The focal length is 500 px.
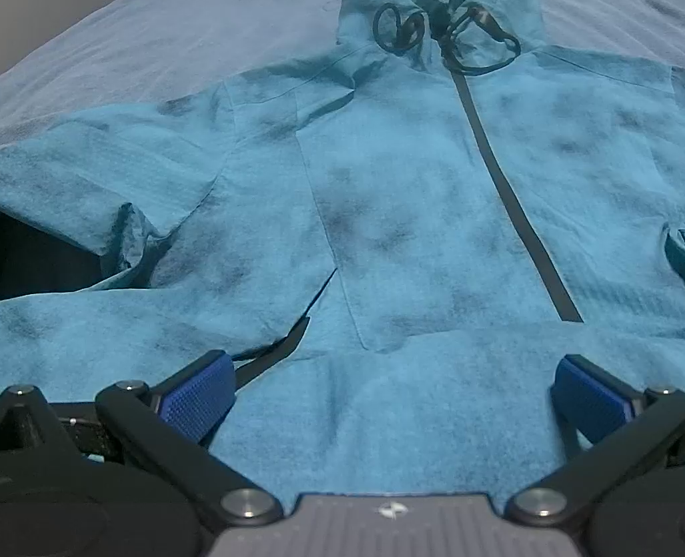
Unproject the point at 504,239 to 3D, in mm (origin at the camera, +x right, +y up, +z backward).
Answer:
(126, 30, -369)

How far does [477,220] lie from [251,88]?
30.9cm

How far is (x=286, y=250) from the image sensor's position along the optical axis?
0.370 meters

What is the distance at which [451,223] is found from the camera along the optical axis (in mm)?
387

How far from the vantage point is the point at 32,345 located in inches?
7.42

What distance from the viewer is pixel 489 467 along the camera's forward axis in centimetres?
12.6

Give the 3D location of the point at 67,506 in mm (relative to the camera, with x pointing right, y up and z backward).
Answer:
(-39, -32, -56)

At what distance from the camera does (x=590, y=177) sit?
0.404 metres

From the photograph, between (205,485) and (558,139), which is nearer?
(205,485)

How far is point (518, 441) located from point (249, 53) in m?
0.659

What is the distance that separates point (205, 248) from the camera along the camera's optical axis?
1.248 ft

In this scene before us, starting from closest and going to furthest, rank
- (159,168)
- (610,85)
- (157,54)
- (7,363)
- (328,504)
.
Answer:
(328,504), (7,363), (159,168), (610,85), (157,54)

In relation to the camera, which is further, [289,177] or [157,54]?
[157,54]

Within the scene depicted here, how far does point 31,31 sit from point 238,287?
2.007 metres

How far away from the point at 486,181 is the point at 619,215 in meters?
0.123

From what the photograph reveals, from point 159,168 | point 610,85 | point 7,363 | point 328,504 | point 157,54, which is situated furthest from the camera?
point 157,54

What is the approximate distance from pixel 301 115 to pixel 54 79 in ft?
1.672

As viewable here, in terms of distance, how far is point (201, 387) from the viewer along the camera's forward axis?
12.7cm

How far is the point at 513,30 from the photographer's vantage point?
0.542 metres

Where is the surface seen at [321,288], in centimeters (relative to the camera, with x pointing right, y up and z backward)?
(-1.5, -0.7, -34.1)

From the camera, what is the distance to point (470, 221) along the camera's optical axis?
1.273 feet
